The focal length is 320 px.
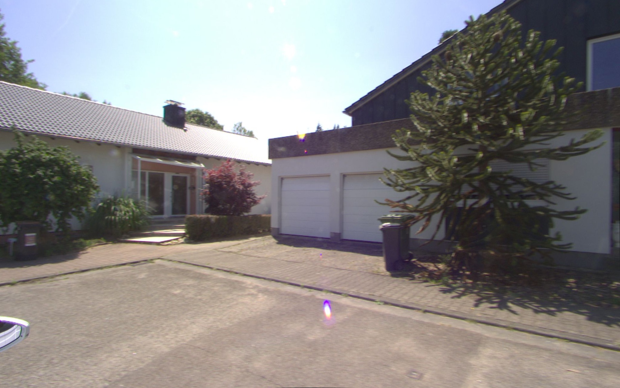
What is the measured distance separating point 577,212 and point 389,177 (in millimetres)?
3637

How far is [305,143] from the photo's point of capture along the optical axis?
11108 millimetres

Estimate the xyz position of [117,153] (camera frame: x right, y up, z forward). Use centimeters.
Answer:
(-808, 187, 1328)

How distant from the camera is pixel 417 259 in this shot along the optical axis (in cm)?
773

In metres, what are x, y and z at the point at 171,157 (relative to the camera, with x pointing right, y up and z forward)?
(-6.55, 1.91, 14.92)

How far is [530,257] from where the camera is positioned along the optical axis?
595 centimetres

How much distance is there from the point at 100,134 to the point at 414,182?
483 inches

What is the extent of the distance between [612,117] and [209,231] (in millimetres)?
11776

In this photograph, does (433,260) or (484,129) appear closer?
(484,129)

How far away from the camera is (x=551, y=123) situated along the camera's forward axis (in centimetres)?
584

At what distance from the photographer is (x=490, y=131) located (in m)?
7.33

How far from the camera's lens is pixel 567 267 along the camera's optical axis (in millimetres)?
6853

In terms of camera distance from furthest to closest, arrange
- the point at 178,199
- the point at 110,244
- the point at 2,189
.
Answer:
the point at 178,199 > the point at 110,244 > the point at 2,189

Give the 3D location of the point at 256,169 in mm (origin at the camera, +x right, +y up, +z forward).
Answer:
(-3325, 1818, 19705)

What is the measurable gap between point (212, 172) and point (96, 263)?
6.93 metres

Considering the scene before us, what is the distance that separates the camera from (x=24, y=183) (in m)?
7.93

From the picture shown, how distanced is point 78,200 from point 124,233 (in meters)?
3.03

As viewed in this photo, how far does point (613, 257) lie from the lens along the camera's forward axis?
6520mm

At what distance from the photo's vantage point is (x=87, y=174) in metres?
9.13

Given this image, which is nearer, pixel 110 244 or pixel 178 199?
pixel 110 244

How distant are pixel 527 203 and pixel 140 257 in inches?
383

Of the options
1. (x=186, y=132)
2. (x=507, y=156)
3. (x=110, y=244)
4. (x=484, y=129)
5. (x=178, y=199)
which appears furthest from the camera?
(x=186, y=132)

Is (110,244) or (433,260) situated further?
(110,244)
